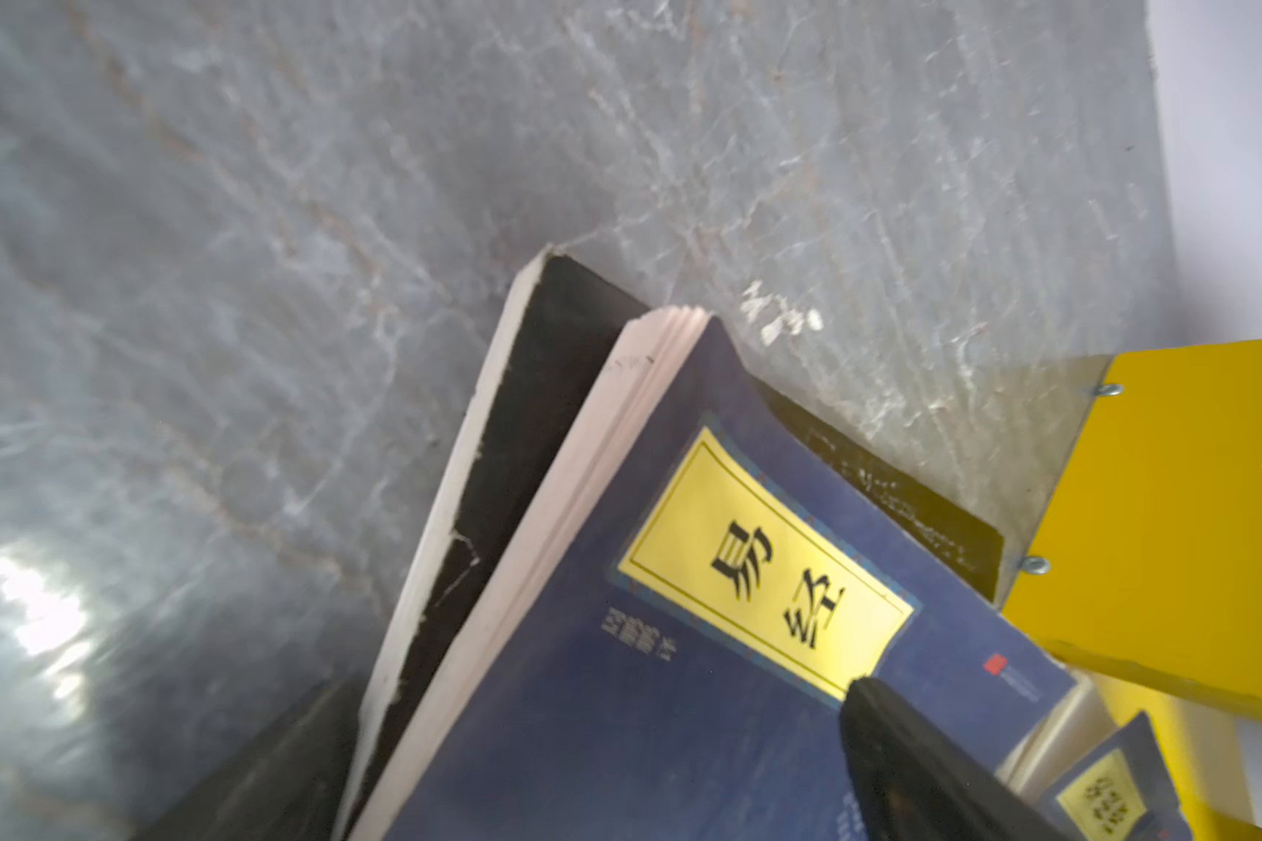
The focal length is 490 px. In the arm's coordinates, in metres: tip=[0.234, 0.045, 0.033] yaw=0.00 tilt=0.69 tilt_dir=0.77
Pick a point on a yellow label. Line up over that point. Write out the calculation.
Yellow label: at (723, 552)
Spot straight below the gripper: (525, 658)
Offset right in the image ≈ 0.026 m
Offset up in the image ≈ 0.028 m
Image right, in the arm's axes = (cos(yaw), sin(yaw)) = (cos(0.00), sin(0.00)) = (1.000, 0.000)
Image up, in the arm's axes = (-sin(yaw), cos(yaw)) = (0.000, 1.000)
Move = offset right × image right + offset up × image up = 0.026 × (1.000, 0.000) + 0.028 × (0.000, 1.000) = (0.026, 0.028) m
Target = tip + move = (0.234, 0.045) + (0.026, 0.028) = (0.260, 0.073) m
Distance to move = √(0.026² + 0.028²) = 0.038 m
Lined up before moving (within 0.02 m)? 0.038 ≥ 0.02, so no
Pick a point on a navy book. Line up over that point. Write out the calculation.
Navy book: at (611, 661)
Spot straight below the gripper: (525, 658)
Offset right in the image ≈ 0.002 m
Offset up in the image ≈ 0.012 m
Image right, in the arm's axes = (cos(yaw), sin(yaw)) = (cos(0.00), sin(0.00)) = (1.000, 0.000)
Image up, in the arm's axes = (-sin(yaw), cos(yaw)) = (0.000, 1.000)
Move = offset right × image right + offset up × image up = 0.002 × (1.000, 0.000) + 0.012 × (0.000, 1.000) = (0.002, 0.012) m
Target = tip + move = (0.234, 0.045) + (0.002, 0.012) = (0.236, 0.057) m
Distance to move = √(0.002² + 0.012²) = 0.012 m
Lined up before moving (within 0.02 m)? 0.012 < 0.02, so yes
